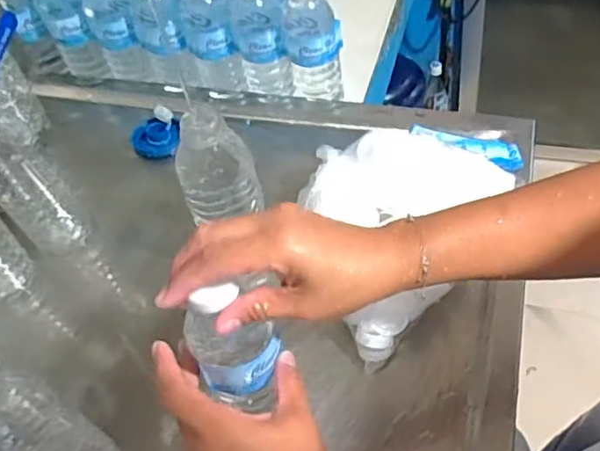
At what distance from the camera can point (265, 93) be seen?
2.444ft

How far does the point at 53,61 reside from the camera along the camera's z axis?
807mm

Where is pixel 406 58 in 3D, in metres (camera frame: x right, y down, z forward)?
(0.278, -0.426, 1.584)

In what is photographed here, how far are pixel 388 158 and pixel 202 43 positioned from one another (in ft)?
0.919

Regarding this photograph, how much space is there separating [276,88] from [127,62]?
0.604 feet

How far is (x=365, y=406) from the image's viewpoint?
50.8 cm

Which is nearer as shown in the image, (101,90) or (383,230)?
(383,230)

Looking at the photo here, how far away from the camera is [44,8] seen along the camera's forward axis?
805 millimetres

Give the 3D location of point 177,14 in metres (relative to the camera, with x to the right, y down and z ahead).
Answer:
(-0.134, -0.239, 0.746)

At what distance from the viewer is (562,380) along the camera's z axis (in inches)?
52.83

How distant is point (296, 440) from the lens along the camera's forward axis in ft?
1.250

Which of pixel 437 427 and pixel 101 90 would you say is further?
pixel 101 90

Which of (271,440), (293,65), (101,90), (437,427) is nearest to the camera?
(271,440)

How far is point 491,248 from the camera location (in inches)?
14.86

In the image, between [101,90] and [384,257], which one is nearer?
[384,257]

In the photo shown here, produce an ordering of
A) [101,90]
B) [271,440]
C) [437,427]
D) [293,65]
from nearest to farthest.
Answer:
1. [271,440]
2. [437,427]
3. [293,65]
4. [101,90]

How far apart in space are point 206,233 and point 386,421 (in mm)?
232

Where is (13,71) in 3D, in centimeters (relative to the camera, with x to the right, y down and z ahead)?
(-28.9, -15.8, 70.5)

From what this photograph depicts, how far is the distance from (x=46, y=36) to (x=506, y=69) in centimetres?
164.9

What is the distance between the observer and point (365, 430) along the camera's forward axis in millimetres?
496

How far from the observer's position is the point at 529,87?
2.007 m

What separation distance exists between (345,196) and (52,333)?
0.338 m

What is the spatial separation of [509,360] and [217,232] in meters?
0.273
